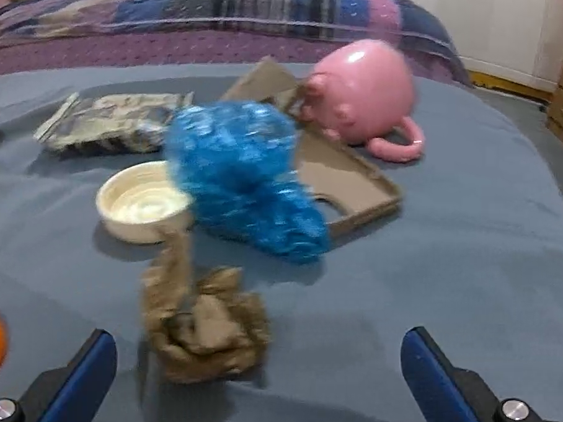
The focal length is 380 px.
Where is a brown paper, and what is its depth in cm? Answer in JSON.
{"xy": [209, 331], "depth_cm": 12.6}
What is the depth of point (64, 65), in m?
1.071
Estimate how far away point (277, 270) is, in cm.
18.3
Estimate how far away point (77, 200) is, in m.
0.230
